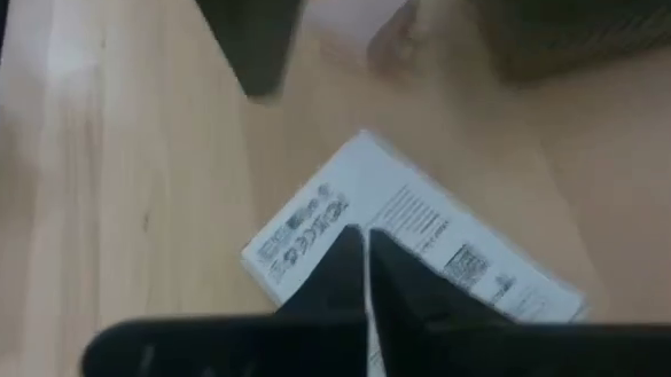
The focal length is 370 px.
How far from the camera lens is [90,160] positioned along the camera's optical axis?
23.1 cm

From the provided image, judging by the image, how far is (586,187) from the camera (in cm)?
16.2

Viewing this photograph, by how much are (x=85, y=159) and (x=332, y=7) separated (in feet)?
0.578

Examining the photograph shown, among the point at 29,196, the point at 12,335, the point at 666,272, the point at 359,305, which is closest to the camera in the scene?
the point at 359,305

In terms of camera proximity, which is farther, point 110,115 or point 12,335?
point 110,115

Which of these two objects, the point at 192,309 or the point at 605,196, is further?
the point at 192,309

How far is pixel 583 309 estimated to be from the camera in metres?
0.144

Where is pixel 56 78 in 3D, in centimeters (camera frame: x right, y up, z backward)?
(-19.8, 7.8, -26.4)

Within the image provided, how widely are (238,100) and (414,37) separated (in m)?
0.107

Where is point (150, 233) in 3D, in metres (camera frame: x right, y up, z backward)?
(-0.101, -0.024, -0.203)

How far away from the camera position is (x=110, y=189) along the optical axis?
0.721 feet

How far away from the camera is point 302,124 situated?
0.205 metres

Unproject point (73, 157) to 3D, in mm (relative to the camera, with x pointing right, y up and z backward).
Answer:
(-165, 20, -235)

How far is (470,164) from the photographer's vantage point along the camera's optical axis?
0.177 metres

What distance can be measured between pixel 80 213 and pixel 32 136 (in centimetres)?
8.0

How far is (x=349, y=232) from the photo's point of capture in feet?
0.336

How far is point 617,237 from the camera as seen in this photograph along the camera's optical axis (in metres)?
0.153

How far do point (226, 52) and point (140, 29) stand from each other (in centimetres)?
17.9

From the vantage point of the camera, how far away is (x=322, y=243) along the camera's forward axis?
0.164 m

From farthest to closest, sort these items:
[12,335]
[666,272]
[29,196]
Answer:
[29,196]
[12,335]
[666,272]

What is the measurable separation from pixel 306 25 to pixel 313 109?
60 millimetres

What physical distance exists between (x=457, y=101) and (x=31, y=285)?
0.254 metres

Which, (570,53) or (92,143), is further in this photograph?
(92,143)
